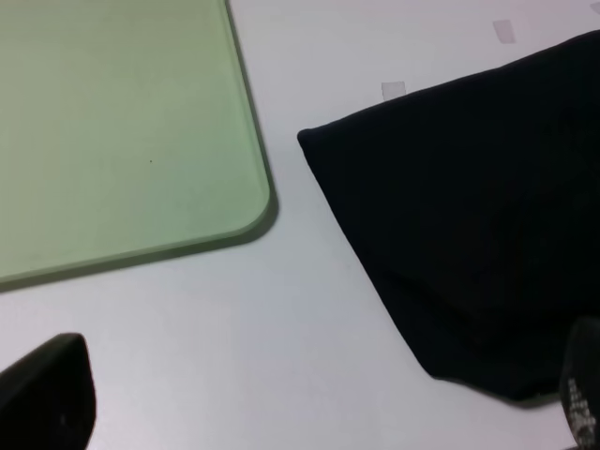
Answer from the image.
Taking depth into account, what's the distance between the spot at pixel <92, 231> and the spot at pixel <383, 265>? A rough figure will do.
Around 8 inches.
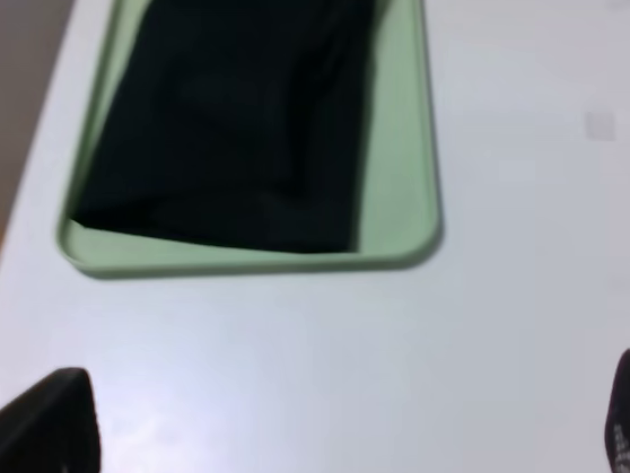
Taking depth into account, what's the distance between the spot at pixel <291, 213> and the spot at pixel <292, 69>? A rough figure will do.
Around 5 inches.
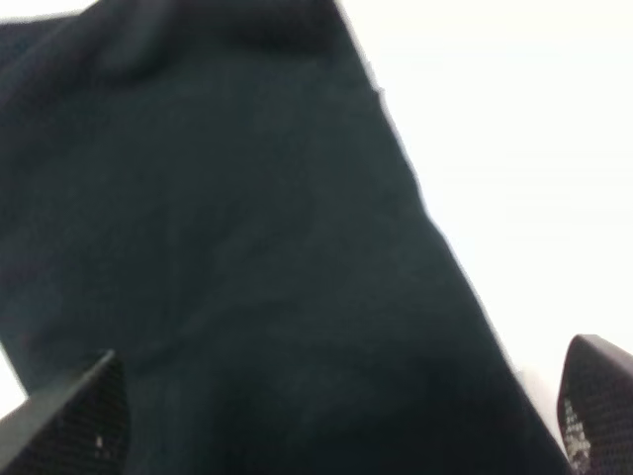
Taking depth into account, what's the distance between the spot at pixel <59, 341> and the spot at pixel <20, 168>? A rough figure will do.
Around 3 inches.
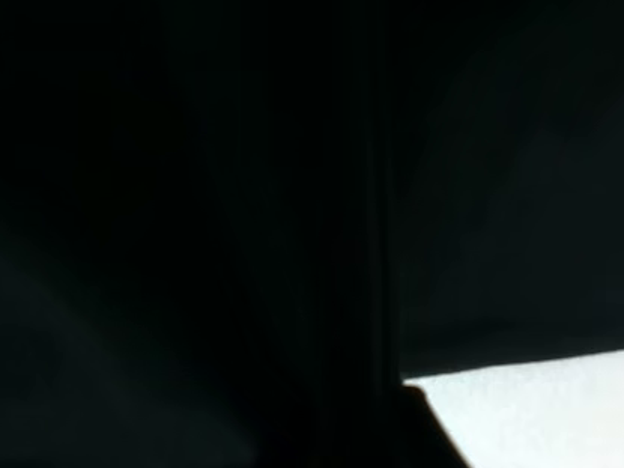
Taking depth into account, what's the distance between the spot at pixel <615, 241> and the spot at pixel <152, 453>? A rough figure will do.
Around 5 inches.
